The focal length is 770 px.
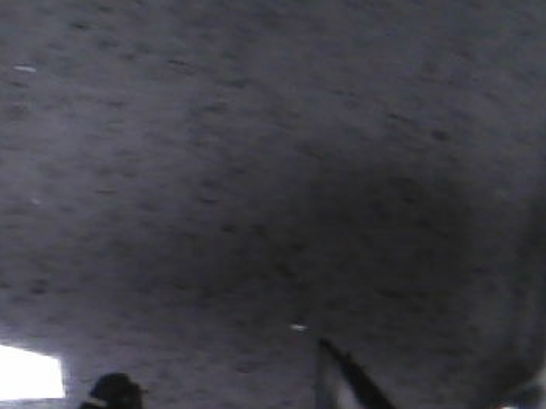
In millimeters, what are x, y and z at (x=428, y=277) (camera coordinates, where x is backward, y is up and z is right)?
(-231, -22, 46)

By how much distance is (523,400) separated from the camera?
23.6cm

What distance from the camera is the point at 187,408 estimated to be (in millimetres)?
217

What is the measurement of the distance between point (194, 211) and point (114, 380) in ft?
0.374

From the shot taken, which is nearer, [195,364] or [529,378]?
[195,364]

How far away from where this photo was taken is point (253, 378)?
8.70 inches

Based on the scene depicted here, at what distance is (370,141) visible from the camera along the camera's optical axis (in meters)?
0.227

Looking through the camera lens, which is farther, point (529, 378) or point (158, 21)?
point (529, 378)

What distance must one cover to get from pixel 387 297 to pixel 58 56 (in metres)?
0.117

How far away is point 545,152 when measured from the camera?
0.782 feet

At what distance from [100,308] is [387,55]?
11.0 centimetres

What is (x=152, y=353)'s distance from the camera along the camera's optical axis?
21.5 centimetres

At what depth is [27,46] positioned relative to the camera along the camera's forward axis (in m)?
0.207

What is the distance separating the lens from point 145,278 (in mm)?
214

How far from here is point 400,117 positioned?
22.9cm

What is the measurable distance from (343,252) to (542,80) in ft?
0.259

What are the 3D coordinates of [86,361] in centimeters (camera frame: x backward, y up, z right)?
(-21.1, -4.4, -5.2)

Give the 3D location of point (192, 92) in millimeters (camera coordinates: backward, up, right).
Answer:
(-216, 32, -23)

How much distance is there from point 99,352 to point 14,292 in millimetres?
28

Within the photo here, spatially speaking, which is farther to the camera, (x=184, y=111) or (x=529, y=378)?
(x=529, y=378)
